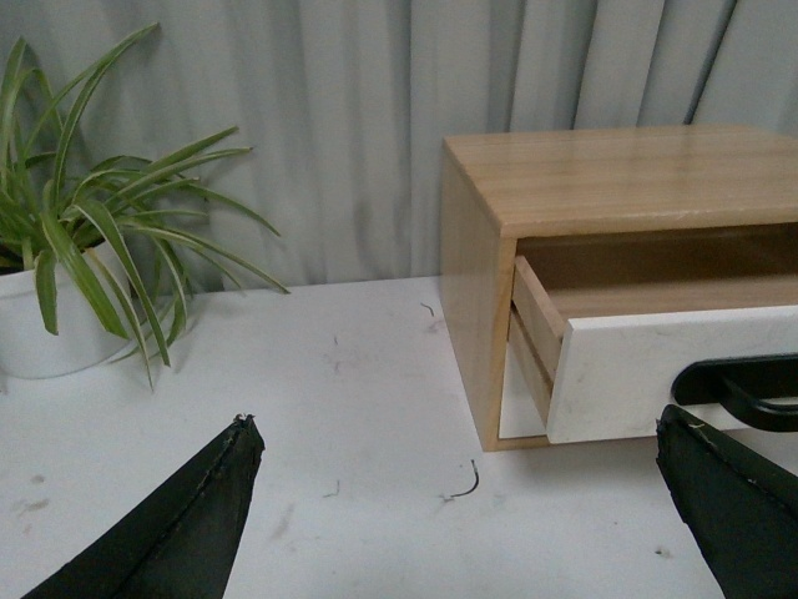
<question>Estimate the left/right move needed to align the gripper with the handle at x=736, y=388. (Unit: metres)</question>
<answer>0.160 right</answer>
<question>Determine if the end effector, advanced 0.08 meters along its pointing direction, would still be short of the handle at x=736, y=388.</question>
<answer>yep</answer>
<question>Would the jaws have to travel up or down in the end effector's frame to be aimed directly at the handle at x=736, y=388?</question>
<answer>down</answer>
